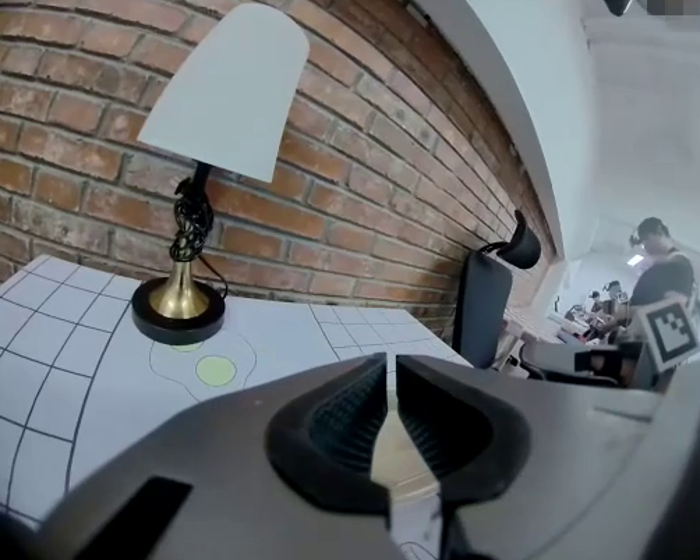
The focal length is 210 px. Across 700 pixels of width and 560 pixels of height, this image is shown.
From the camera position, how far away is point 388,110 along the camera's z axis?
34.5 centimetres

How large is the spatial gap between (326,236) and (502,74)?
1.892 ft

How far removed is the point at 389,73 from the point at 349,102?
0.396 ft

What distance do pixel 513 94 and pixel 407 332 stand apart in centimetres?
68.0

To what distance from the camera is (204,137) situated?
14.1 cm

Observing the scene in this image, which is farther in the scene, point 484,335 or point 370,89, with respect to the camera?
point 484,335

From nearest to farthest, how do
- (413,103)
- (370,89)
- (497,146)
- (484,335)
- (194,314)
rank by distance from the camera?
(194,314)
(370,89)
(413,103)
(497,146)
(484,335)

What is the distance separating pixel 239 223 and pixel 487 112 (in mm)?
750

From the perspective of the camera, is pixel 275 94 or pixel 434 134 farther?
pixel 434 134

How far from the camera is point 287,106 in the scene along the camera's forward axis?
198mm

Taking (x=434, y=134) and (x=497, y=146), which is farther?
(x=497, y=146)

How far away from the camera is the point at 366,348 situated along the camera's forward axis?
375 mm

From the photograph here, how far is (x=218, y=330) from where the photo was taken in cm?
28.1

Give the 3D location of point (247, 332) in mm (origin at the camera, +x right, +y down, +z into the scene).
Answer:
(-153, 79, 308)

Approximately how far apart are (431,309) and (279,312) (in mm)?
568

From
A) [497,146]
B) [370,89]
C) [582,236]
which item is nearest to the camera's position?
[370,89]

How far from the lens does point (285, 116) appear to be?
20.3cm

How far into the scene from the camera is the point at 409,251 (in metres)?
0.56

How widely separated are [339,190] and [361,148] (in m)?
0.10

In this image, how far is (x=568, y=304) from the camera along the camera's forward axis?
119.67 inches

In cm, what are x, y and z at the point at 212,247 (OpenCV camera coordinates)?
(-23.7, -5.0, 33.8)

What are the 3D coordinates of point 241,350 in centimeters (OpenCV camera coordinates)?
(-14.5, 9.5, 27.3)

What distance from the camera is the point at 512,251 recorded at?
1.720 feet
